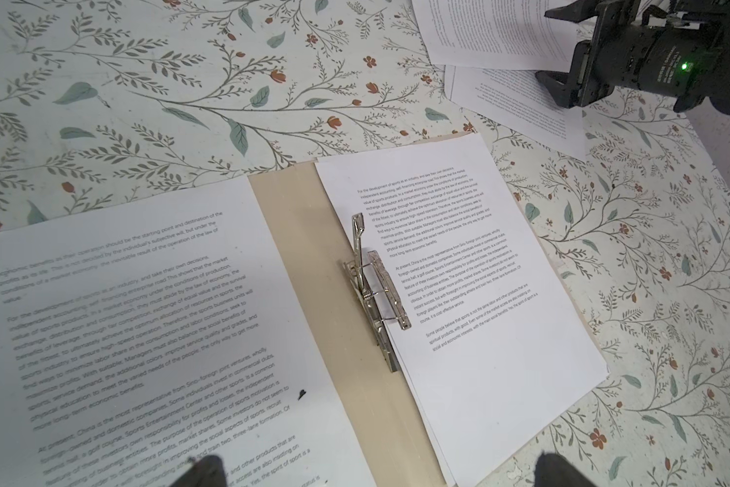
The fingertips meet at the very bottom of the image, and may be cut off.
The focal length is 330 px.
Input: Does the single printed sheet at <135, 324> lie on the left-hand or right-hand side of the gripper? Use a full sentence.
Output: The single printed sheet at <135, 324> is positioned to the gripper's left.
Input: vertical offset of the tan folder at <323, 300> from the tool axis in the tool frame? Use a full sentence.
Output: The up/down offset of the tan folder at <323, 300> from the tool axis, in the gripper's own frame, is 4.9 centimeters down.
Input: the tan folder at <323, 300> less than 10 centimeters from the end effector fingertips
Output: Nope.
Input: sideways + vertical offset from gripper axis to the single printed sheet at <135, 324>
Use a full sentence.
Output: Aligning the claw with the single printed sheet at <135, 324> in the gripper's own frame takes 17.7 centimeters left and 4.2 centimeters down.
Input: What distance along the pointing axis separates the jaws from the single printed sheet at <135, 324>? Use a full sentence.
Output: Along the gripper's pointing direction, the single printed sheet at <135, 324> lies ahead of the fingertips by 14.1 centimeters.
